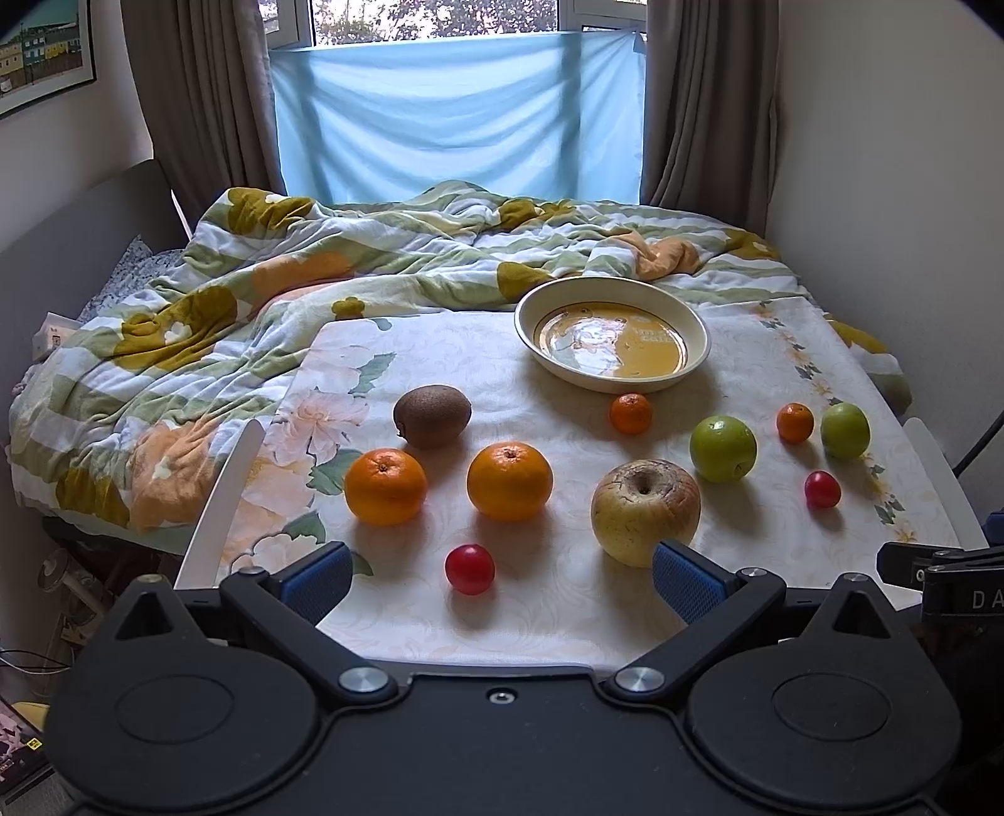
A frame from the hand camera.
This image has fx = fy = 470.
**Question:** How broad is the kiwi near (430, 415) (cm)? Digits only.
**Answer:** 6.1

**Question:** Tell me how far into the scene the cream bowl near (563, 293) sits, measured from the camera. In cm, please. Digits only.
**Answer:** 50.9

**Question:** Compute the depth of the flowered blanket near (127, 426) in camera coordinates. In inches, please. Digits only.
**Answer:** 26.5

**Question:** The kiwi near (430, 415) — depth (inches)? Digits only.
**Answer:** 14.1

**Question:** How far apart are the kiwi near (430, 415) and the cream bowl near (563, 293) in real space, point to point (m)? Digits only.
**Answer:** 0.244

